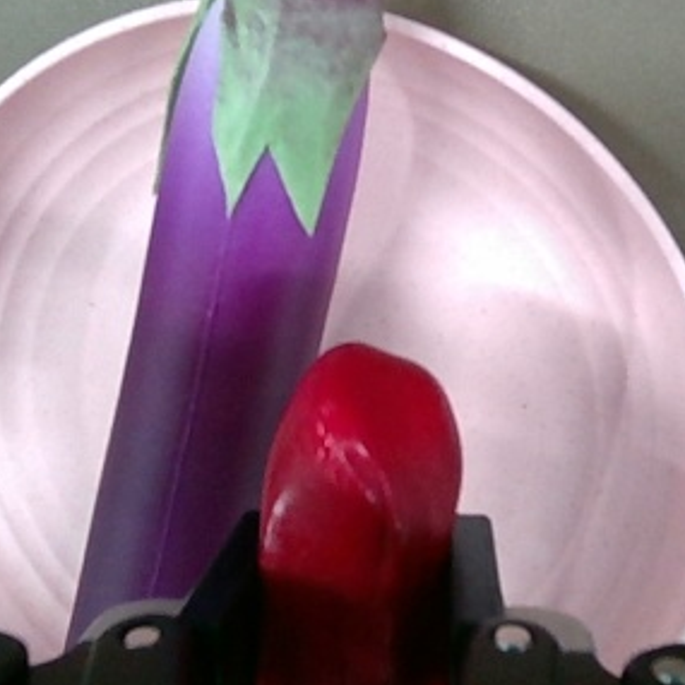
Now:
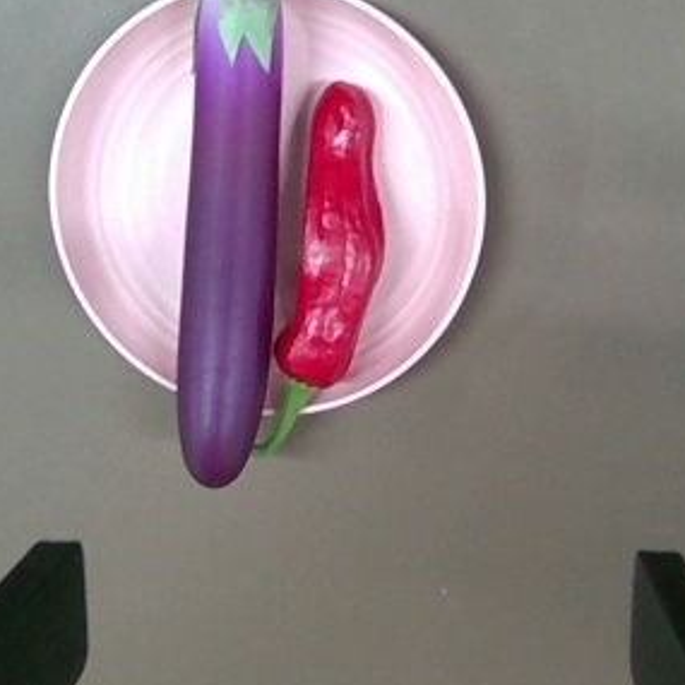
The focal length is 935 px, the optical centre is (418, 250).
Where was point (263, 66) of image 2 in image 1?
[301, 219]
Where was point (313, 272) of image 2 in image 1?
hidden
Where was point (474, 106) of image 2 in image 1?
out of view
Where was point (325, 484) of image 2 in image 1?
out of view
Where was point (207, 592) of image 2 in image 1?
out of view
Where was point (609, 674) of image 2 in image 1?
out of view
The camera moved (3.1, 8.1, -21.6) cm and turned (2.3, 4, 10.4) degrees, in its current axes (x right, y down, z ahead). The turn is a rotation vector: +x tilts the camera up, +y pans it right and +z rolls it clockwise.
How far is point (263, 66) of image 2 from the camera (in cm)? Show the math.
Match in image 1: (301, 219)
Lens distortion: small
With the camera's turn undone = (301, 219) rotated by (-2.3, -4, -10.4) degrees = (234, 284)
Shift in y = 284 - 66 = 218 px
Pixels from centre = 284 - 250 = 34 px
Depth = (focal length * move down - pixels from centre * move ahead) / shift = (935 * 8.1 - 34 * (-21.6)) / 218 = (7573.5 - (-734.4)) / 218 = 8307.9 / 218 = 38.1 cm
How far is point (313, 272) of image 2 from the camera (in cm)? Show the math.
Match in image 1: hidden, so can't triangulate
Depth by eye: about 40.4 cm
